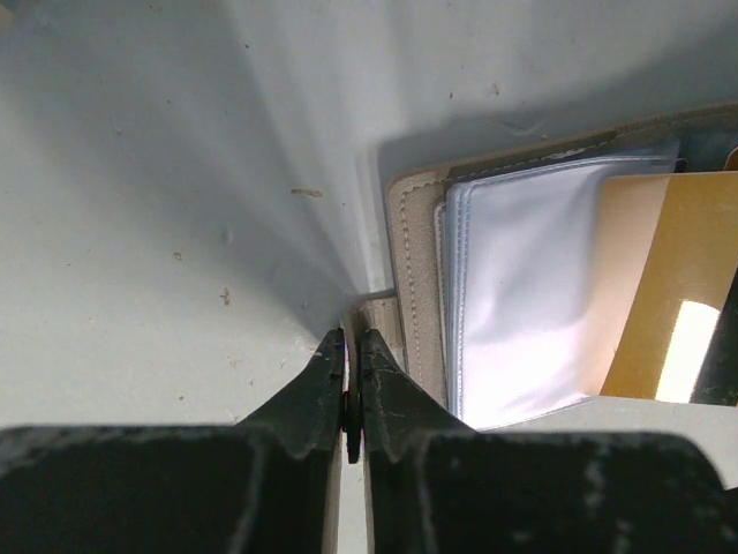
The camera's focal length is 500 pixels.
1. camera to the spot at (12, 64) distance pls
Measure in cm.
9.3 cm
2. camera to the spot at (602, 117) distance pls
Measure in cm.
12.4 cm
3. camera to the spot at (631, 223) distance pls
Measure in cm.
12.9 cm
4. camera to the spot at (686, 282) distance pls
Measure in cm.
13.5 cm
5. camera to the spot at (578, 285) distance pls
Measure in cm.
14.1 cm
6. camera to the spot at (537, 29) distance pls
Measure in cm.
10.8 cm
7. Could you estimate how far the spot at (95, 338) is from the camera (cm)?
13.4 cm
